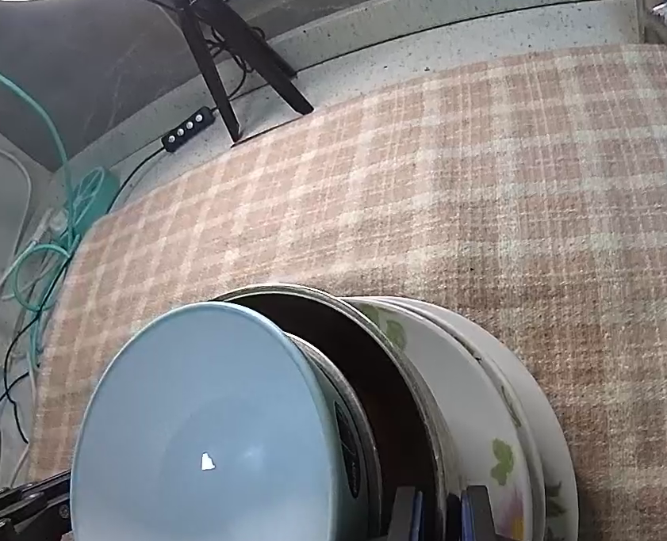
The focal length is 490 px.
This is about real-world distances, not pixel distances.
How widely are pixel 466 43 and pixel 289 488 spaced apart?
42.6 centimetres

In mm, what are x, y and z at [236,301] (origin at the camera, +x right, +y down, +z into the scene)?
(-33, 10, 165)

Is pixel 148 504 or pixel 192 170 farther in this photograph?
pixel 192 170

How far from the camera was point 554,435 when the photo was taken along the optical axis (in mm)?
161

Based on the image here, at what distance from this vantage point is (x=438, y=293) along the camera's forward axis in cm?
24.4

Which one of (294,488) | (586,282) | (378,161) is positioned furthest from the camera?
(378,161)

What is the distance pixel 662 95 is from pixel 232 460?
312mm

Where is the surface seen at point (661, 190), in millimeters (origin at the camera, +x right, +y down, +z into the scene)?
(169, -52, 217)

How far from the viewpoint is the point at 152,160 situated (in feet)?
1.951

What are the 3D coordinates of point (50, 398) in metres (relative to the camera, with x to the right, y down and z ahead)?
(-0.279, 0.103, 0.406)

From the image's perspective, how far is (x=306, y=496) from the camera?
0.109m

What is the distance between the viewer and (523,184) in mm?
259

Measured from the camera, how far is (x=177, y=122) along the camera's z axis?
1.951 ft

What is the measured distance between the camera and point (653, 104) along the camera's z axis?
0.248 m

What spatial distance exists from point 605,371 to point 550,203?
0.099m

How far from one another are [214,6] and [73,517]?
0.398m

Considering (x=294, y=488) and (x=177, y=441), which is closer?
(x=294, y=488)

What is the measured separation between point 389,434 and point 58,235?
0.593 metres

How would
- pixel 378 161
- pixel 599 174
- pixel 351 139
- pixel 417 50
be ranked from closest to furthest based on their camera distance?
pixel 599 174
pixel 378 161
pixel 351 139
pixel 417 50

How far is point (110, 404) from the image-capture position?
151mm

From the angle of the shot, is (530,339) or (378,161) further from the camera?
(378,161)

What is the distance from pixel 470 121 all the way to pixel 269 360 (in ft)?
0.800

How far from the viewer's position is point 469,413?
0.158 meters
